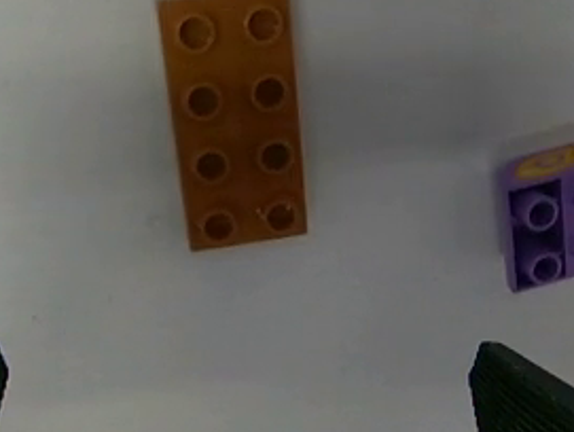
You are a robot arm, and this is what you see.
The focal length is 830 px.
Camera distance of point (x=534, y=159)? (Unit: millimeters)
225
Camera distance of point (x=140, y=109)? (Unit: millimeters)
204
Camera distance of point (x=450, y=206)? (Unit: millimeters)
230
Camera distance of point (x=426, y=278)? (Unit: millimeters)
237
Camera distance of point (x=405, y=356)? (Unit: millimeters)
244
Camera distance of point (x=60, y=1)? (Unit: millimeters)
192
